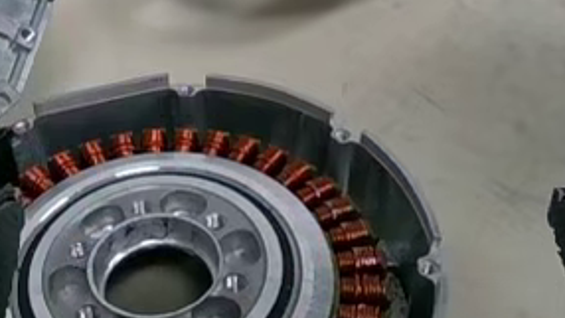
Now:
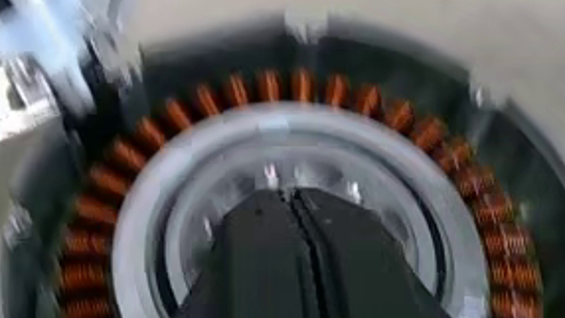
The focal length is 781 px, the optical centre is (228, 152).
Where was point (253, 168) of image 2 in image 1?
[123, 203]
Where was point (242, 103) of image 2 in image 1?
[127, 154]
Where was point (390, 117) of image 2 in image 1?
[263, 162]
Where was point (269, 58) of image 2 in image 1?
[155, 114]
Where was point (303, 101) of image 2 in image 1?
[183, 151]
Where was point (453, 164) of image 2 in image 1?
[314, 197]
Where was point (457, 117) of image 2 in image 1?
[329, 161]
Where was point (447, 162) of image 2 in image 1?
[308, 196]
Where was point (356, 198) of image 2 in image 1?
[214, 224]
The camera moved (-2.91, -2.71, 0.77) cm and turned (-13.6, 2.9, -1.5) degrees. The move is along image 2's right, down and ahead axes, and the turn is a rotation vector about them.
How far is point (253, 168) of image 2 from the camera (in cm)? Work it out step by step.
In image 1: (123, 203)
Lens distortion: small
Without the rotation = (123, 203) rotated by (13.6, -2.9, 1.5) degrees = (82, 12)
Shift in x = 82 - 253 = -171 px
Pixels from centre = 82 - 228 = -146 px
Depth = (focal length * move right - pixels from centre * move ahead) / shift = (781 * (-2.91) - (-146) * 0.77) / (-171) = (-2272.71 - (-112.42)) / (-171) = -2160.29 / (-171) = 12.6 cm
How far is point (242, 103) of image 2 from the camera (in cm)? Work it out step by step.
In image 1: (127, 154)
Lens distortion: small
Without the rotation = (127, 154) rotated by (13.6, -2.9, 1.5) degrees = (85, -39)
Shift in x = 85 - 242 = -157 px
Pixels from centre = 85 - 228 = -143 px
Depth = (focal length * move right - pixels from centre * move ahead) / shift = (781 * (-2.91) - (-143) * 0.77) / (-157) = (-2272.71 - (-110.11)) / (-157) = -2162.6 / (-157) = 13.8 cm
